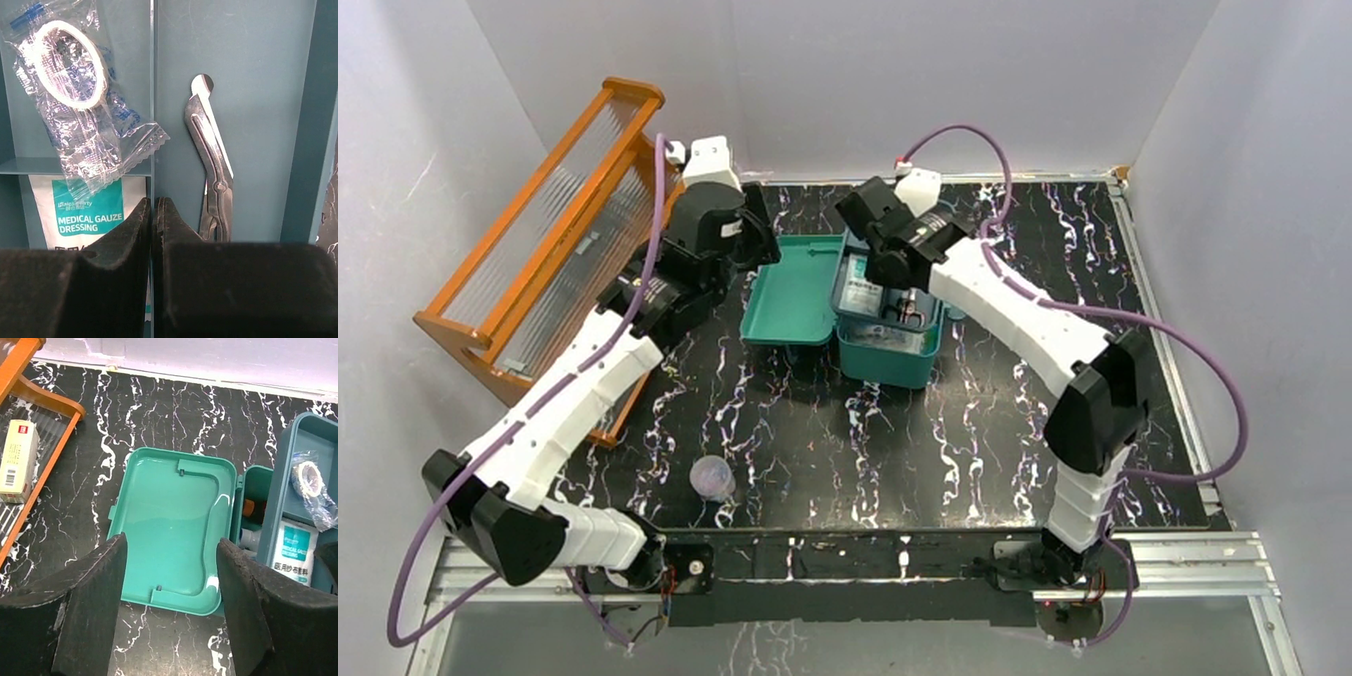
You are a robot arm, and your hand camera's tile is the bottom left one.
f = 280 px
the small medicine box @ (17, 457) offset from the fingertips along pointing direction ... 223 mm
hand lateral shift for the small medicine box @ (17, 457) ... 223 mm to the left
